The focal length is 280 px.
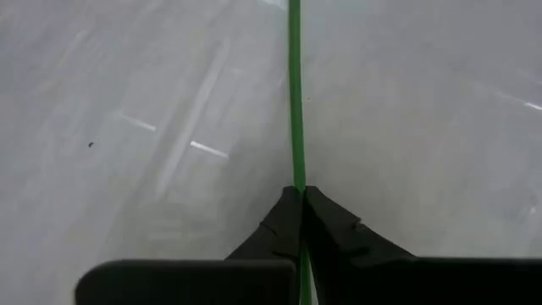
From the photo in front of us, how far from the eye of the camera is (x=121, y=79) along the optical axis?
0.111m

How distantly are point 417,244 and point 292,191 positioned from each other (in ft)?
0.209

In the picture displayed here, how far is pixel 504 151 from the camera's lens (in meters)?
0.124

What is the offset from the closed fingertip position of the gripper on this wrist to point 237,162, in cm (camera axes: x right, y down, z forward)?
(-2.5, -1.6, 0.3)

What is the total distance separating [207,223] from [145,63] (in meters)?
0.070

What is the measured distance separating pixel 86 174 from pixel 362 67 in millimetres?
123

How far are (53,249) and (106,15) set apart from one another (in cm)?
9.5

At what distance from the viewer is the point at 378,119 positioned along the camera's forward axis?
120 mm

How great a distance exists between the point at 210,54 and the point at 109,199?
0.071 meters

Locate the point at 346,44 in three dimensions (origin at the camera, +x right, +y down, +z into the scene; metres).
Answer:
(0.033, -0.049, 0.121)

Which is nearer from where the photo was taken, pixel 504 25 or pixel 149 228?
pixel 149 228

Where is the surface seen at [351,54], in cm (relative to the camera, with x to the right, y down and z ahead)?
(3.4, -4.4, 12.1)

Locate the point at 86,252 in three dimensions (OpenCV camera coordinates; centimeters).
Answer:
(-7.2, 3.7, 10.5)

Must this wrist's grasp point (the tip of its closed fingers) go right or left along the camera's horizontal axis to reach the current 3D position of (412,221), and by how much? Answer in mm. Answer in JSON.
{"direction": "right", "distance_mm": 50}

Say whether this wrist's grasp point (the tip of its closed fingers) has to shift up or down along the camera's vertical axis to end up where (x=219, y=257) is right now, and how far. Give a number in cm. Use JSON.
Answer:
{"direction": "down", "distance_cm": 2.2}

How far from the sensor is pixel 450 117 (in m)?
0.123

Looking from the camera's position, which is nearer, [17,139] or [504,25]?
[17,139]

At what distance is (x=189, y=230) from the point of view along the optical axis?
0.109m

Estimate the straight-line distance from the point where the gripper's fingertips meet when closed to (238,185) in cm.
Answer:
2.5

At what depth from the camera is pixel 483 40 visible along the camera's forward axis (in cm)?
12.7

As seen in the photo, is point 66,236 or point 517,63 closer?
point 66,236

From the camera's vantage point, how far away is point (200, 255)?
109 mm

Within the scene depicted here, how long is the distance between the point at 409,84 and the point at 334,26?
42 millimetres

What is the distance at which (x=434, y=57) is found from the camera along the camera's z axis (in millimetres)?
124

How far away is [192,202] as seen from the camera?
0.361ft
